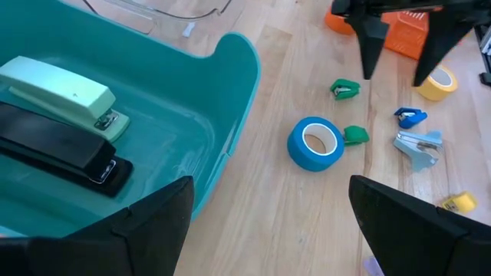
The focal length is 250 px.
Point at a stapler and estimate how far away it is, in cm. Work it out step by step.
Position in the image: (413, 144)
Endpoints: (418, 134), (418, 171)
Apparent size = 171 - 134 = 37 px
Real size: about 4.8 cm
Distance from the camera = focal length * real size / apparent size = 250 * 4.8 / 37 = 32.4 cm
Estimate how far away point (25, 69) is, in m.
0.23
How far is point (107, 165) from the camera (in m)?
0.21
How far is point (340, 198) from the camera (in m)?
0.28
